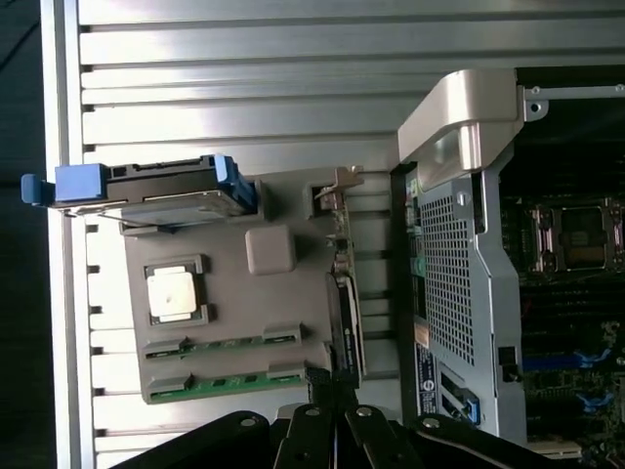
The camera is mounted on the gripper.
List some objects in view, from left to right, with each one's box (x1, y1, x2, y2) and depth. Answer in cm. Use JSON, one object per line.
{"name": "CPU processor", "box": [145, 255, 214, 326], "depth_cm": 35.3}
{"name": "green RAM stick", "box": [146, 336, 297, 359], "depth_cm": 35.6}
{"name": "green RAM stick", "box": [150, 372, 304, 404], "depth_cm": 35.0}

